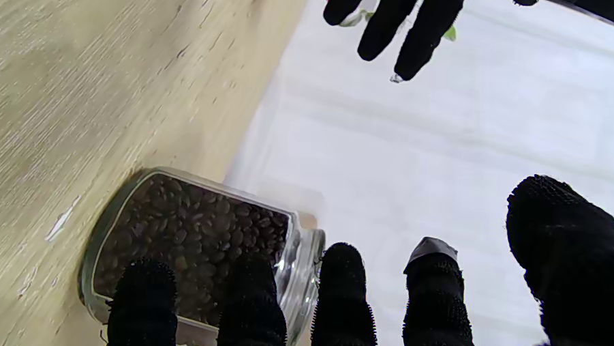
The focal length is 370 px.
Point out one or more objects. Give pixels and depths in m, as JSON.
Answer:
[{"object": "jar", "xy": [193, 247], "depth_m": 0.256}]

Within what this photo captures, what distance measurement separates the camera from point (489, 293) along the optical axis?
64.0 centimetres

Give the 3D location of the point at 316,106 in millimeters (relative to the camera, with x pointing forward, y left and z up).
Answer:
(782, -22, 140)

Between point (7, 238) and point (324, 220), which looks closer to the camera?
point (7, 238)

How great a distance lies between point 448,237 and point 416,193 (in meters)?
0.101

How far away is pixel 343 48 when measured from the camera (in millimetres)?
872

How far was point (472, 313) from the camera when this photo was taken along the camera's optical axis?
2.049ft

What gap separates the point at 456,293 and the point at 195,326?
19.3cm

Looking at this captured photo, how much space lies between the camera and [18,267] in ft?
0.606

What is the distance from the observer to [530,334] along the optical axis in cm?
61.7

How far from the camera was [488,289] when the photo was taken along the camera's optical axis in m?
0.643

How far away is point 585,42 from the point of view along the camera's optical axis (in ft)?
3.296

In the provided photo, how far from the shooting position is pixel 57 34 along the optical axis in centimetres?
15.4

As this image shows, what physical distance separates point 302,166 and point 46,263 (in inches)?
20.84

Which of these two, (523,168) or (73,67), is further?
(523,168)

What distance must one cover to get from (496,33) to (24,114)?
109.1 cm

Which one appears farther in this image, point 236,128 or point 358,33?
point 358,33

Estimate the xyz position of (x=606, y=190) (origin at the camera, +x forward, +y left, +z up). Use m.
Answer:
(0.759, -0.655, -0.038)
